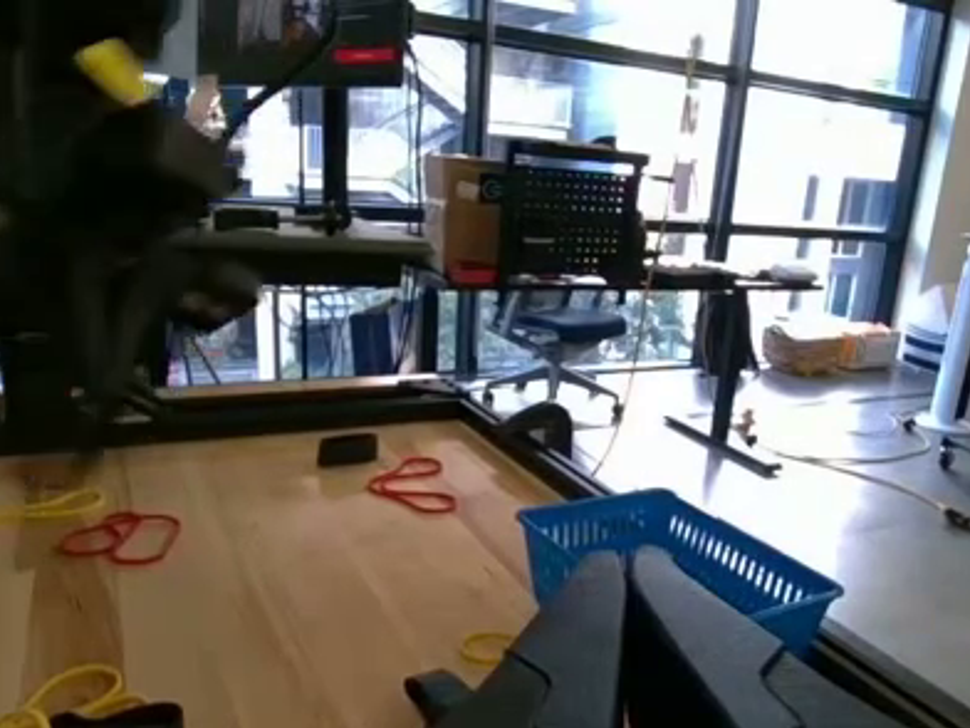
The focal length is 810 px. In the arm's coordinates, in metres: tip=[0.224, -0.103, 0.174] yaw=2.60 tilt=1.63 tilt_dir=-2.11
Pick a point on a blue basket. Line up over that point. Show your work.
Blue basket: pixel (607, 518)
Where the gripper would land: below the image
Offset right in the image: about 0.035 m
Offset up in the image: about 0.363 m
Image right, in the arm's axes = (cos(yaw), sin(yaw)) = (cos(2.60), sin(2.60)) = (-0.857, 0.516)
Image up, in the arm's axes = (-sin(yaw), cos(yaw)) = (-0.516, -0.857)
Move = offset right * image right + offset up * image up = 0.035 * (-0.857, 0.516) + 0.363 * (-0.516, -0.857) = (-0.217, -0.293) m
New position = tip + move = (0.224, -0.103) + (-0.217, -0.293) = (0.007, -0.396) m
Distance to move = sqrt((-0.217)^2 + (-0.293)^2) = 0.365 m
Lined up before the move (within 0.02 m)? 0.365 >= 0.02, so no
